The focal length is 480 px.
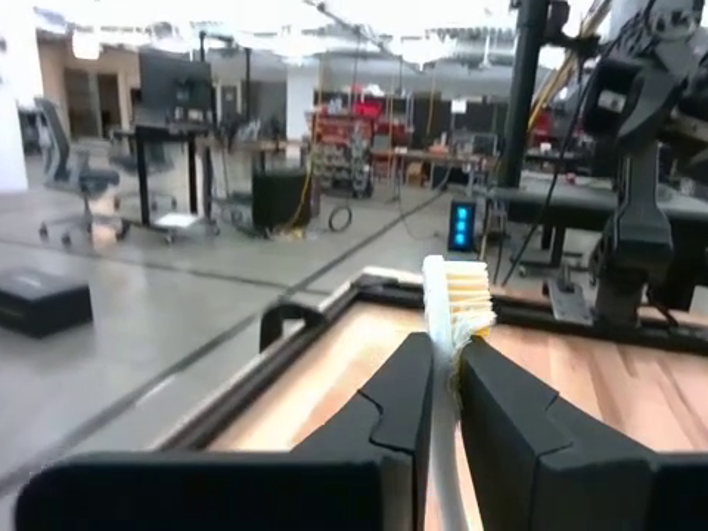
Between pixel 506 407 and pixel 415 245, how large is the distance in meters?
4.451

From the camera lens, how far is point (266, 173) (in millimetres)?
4409

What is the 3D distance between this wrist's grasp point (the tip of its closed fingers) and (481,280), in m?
0.023

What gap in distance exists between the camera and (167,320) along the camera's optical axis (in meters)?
2.665

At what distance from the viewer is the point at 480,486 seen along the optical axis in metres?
0.082

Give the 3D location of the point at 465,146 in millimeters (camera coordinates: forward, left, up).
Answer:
(5340, -1269, 1348)

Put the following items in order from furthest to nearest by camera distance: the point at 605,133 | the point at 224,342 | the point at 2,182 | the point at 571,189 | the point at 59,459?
the point at 2,182, the point at 224,342, the point at 59,459, the point at 571,189, the point at 605,133

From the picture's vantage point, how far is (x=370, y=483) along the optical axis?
3.5 cm

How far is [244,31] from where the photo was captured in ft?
18.179

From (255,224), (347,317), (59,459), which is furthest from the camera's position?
(255,224)

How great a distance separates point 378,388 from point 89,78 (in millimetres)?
6514

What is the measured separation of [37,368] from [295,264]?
1851 millimetres

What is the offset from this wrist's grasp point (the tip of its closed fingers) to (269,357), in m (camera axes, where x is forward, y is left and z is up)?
(0.392, 0.106, -0.075)

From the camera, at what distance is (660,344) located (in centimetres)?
58.4

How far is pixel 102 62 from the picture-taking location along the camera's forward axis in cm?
556.8

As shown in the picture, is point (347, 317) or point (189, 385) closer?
point (347, 317)

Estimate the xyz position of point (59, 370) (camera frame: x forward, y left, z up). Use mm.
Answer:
(2130, 1240, -448)

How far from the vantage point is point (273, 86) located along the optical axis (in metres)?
5.697

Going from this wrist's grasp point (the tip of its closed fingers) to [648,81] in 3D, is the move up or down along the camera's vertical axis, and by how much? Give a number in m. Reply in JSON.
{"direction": "up", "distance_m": 0.147}

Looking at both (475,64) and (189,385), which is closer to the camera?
(189,385)

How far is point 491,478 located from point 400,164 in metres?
6.236

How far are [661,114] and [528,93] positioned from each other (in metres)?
0.690

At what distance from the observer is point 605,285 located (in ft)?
1.987

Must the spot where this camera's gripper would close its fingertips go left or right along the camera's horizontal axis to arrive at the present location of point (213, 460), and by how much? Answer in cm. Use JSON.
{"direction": "left", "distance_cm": 3.1}

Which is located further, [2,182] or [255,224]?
[2,182]

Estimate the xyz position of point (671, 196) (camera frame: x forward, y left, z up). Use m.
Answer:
(0.950, -0.674, 0.146)

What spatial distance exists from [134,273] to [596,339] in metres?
3.267
